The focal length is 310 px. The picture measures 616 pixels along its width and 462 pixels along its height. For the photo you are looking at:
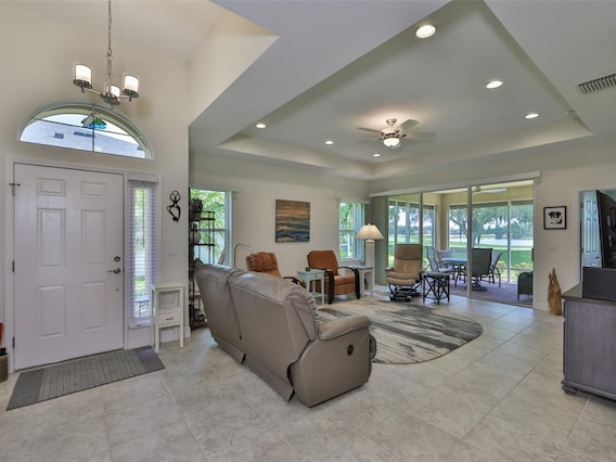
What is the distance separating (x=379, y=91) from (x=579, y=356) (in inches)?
129

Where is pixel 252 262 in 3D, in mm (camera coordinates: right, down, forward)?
(-966, 556, 5378)

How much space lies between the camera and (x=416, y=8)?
1920 mm

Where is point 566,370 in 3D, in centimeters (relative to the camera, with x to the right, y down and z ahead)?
(221, 119, 258)

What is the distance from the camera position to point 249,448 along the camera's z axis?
1952 millimetres

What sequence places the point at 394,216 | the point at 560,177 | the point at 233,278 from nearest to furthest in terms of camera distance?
the point at 233,278, the point at 560,177, the point at 394,216

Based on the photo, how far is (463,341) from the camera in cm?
378

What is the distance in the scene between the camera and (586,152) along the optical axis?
15.7ft

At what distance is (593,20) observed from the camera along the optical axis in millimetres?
1992

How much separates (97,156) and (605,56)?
491 centimetres

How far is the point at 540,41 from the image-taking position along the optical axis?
7.26ft

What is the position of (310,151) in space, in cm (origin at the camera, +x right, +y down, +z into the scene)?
(6, -162, 624)

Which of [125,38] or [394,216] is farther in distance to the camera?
[394,216]

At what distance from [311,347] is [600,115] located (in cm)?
438

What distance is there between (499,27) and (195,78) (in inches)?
128

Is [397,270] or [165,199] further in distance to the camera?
[397,270]

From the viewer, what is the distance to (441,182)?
664 centimetres

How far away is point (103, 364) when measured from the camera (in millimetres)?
3227

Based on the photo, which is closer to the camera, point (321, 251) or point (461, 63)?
point (461, 63)

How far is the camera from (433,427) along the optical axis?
2124 millimetres

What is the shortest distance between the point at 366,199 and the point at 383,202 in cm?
49

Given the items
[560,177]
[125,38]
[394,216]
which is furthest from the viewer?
[394,216]

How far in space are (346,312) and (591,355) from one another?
3.18 m
